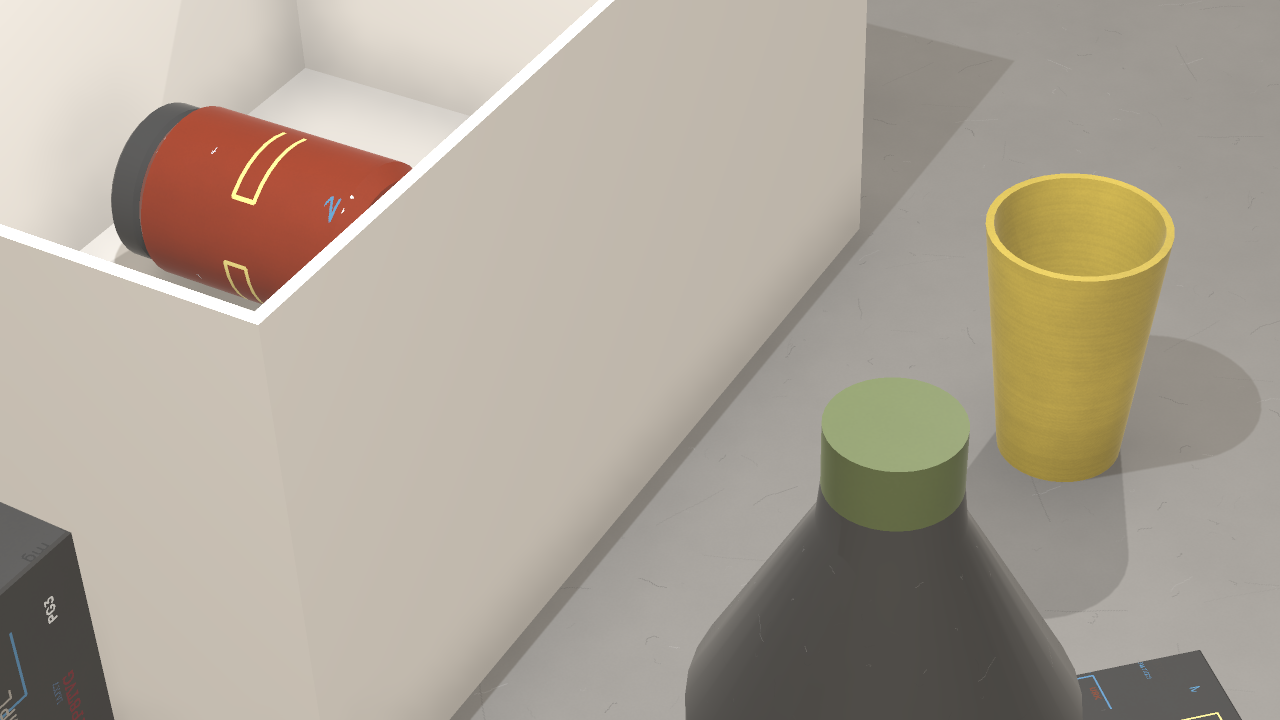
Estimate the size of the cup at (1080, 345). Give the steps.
Physical size ≈ 11.8 cm
Edges: (1080, 174), (1080, 480)
Size in the image = 480 - 174 = 306 px
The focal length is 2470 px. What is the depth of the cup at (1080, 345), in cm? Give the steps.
Depth = focal length · physical size / size in the image = 2470 · 11.8 / 306 = 95.2 cm
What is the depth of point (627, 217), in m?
0.875
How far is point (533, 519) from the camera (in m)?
0.878
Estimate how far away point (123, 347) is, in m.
0.721
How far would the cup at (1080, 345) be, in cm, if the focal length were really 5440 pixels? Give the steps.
Depth = focal length · physical size / size in the image = 5440 · 11.8 / 306 = 209.8 cm
